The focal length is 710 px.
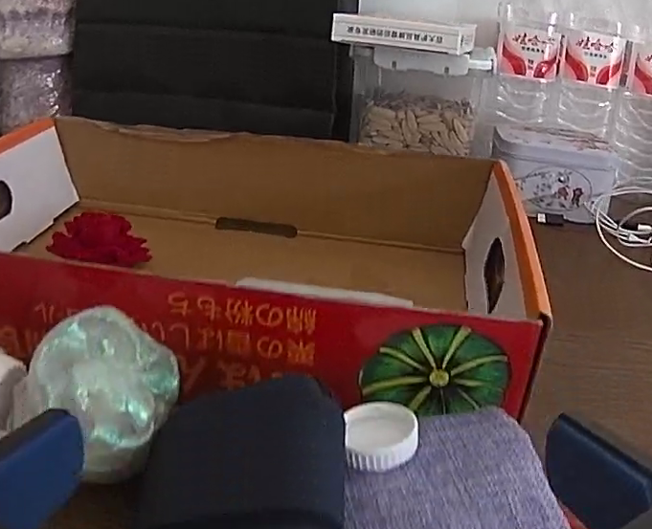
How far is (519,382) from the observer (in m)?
0.27

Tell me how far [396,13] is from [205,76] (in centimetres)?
20.2

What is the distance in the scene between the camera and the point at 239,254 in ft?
1.54

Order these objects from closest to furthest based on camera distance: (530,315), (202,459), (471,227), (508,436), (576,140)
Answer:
(202,459) → (508,436) → (530,315) → (471,227) → (576,140)

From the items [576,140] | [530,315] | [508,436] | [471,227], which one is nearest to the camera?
[508,436]

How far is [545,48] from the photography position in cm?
60.9

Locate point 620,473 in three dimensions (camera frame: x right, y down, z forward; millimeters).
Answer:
(46, 33, 101)

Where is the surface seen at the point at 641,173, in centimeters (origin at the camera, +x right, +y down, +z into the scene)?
(30.5, -8.6, 63.7)

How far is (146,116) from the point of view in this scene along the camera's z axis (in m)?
0.64

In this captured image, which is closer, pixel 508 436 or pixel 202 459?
pixel 202 459

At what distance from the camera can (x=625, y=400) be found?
0.34 metres

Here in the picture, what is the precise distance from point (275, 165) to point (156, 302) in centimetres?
22.6

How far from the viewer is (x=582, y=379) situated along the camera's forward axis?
0.36 metres

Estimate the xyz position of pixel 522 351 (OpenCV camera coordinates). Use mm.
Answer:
(76, 34, 267)

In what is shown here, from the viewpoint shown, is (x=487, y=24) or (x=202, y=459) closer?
(x=202, y=459)

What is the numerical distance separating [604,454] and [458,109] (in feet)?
1.67

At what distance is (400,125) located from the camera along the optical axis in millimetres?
589

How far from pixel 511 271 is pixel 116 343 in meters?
0.19

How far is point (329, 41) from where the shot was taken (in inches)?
22.66

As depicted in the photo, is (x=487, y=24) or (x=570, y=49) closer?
(x=570, y=49)

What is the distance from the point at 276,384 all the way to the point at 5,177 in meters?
0.29

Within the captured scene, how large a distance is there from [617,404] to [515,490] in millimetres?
140

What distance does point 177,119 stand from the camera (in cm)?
63.3
